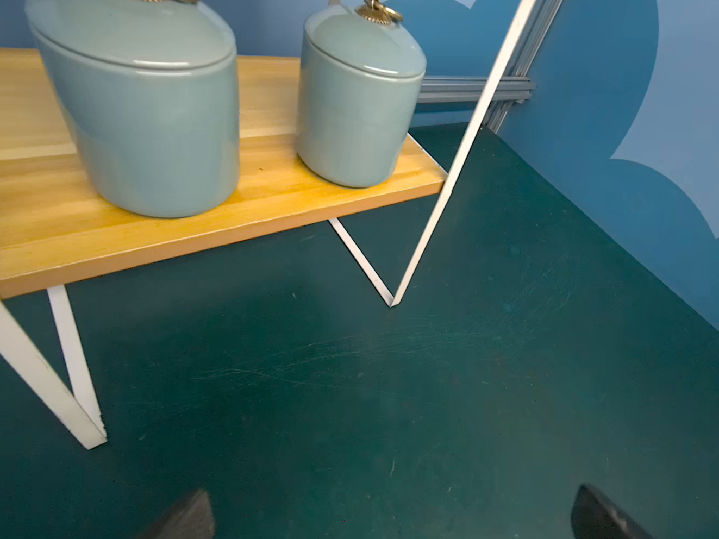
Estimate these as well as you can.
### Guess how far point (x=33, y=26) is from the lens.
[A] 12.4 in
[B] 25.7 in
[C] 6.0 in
C

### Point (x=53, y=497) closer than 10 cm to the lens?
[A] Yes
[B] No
B

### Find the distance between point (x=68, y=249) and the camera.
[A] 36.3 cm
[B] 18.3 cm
B

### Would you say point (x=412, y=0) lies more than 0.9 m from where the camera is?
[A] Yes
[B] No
B

